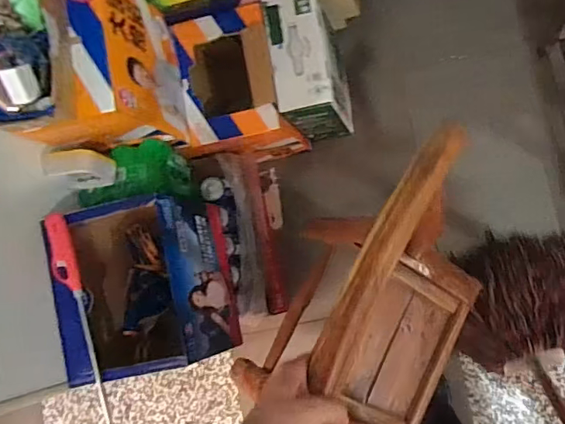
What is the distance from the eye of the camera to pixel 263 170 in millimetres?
1317

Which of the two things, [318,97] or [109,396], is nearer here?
[318,97]

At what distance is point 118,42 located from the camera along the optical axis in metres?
0.996

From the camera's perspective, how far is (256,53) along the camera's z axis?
1112 mm

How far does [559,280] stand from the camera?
1.030 meters

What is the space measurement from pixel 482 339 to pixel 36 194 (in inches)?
38.35

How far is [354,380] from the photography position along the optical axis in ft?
2.663

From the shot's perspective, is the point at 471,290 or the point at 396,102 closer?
the point at 471,290

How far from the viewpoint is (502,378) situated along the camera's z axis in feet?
3.524

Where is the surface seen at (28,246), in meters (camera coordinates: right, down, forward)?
(-0.437, 0.066, 0.974)

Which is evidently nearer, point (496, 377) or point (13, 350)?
point (13, 350)

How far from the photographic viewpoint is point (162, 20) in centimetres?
114.3

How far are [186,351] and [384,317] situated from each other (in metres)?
0.348

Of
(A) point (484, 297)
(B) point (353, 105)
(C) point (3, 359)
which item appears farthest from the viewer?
(B) point (353, 105)

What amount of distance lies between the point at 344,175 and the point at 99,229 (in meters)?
0.574

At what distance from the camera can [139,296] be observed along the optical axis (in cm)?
109.0

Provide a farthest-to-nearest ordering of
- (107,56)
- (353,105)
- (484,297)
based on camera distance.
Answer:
(353,105), (484,297), (107,56)

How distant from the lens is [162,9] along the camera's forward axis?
113.8 cm

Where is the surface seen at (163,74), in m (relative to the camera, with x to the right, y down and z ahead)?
(-0.234, -0.283, 1.117)

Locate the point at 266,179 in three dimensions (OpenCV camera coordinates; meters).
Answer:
(-0.032, -0.084, 1.365)

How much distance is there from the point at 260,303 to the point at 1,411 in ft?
1.631

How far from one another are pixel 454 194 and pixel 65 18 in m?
0.847

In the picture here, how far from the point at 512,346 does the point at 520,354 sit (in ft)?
0.084
